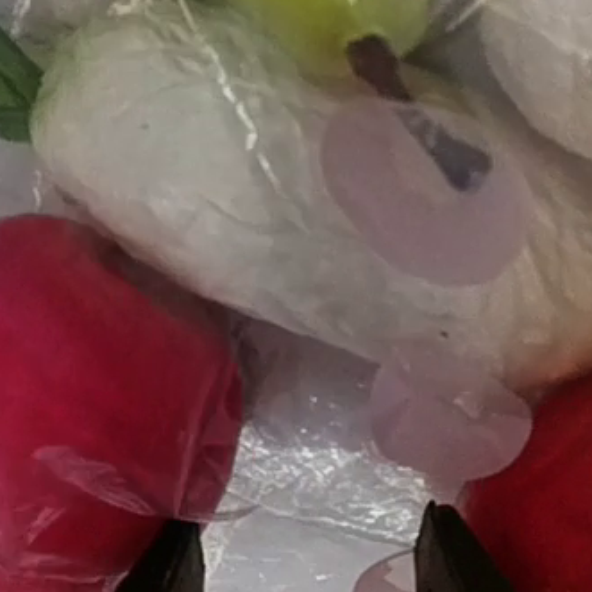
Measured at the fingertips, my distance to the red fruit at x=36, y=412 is 4.9 centimeters.
